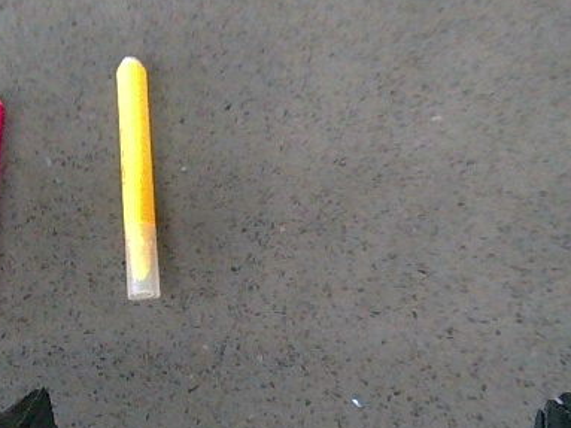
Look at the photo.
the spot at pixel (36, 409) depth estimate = 8.7 cm
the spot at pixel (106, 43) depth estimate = 33.9 cm
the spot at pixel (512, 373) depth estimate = 27.5 cm
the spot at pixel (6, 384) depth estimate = 25.7 cm
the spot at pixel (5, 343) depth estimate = 26.5 cm
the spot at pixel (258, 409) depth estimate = 26.0 cm
